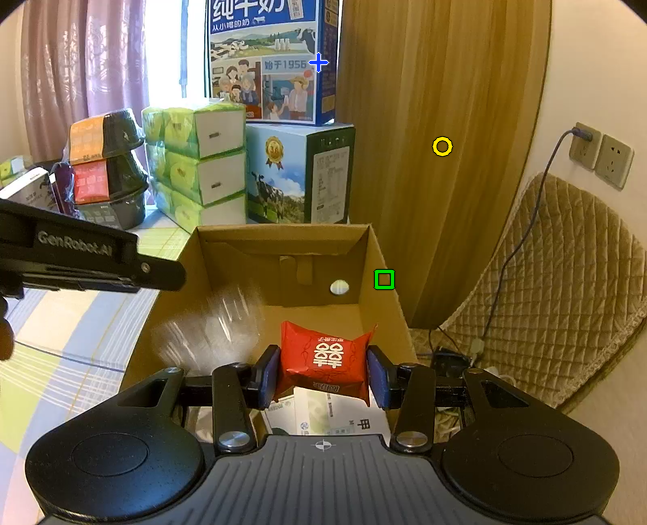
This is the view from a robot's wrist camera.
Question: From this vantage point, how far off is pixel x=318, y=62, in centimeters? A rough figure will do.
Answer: 39 cm

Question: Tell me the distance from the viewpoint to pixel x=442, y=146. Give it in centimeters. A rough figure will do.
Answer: 60 cm

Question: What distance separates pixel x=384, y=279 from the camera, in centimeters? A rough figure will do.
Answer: 29 cm

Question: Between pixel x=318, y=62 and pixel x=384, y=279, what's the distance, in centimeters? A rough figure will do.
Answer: 36 cm

